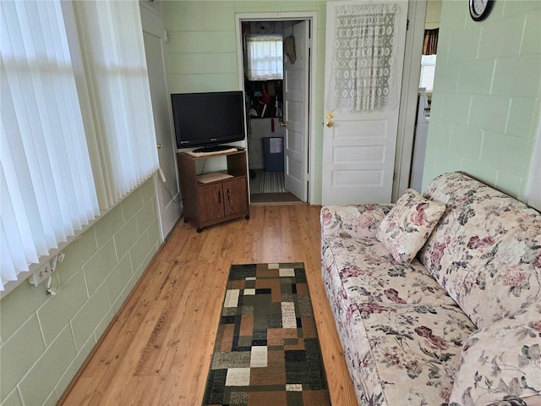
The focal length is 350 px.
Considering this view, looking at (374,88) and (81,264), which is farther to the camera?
(374,88)

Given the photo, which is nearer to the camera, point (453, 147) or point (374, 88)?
point (453, 147)

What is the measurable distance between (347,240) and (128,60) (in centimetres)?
196

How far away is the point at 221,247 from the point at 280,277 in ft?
2.59

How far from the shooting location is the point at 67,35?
1.75 meters

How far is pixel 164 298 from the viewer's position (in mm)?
2529

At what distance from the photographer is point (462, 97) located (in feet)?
7.27

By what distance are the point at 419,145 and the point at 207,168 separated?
95.9 inches

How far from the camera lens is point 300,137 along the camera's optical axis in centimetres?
425

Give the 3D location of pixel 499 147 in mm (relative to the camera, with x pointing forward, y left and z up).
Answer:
(1897, -1222, 296)

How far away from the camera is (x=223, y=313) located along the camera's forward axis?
235cm

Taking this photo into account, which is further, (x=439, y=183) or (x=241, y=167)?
(x=241, y=167)

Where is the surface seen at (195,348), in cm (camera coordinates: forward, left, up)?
(203, 43, -84)

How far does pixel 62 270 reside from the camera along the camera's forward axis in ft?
5.80

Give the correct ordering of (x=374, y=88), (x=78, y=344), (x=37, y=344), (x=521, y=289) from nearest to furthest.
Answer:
(x=521, y=289) → (x=37, y=344) → (x=78, y=344) → (x=374, y=88)

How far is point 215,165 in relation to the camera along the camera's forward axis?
13.6 feet

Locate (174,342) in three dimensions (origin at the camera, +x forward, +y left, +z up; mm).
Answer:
(2086, 564, -822)

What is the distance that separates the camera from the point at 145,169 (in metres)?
2.79

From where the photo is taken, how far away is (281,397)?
170 cm

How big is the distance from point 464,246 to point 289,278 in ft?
4.39

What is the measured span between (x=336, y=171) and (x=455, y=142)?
68.6 inches

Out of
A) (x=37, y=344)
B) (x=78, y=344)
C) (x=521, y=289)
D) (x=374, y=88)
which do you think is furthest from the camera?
(x=374, y=88)

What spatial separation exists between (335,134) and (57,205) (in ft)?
9.54
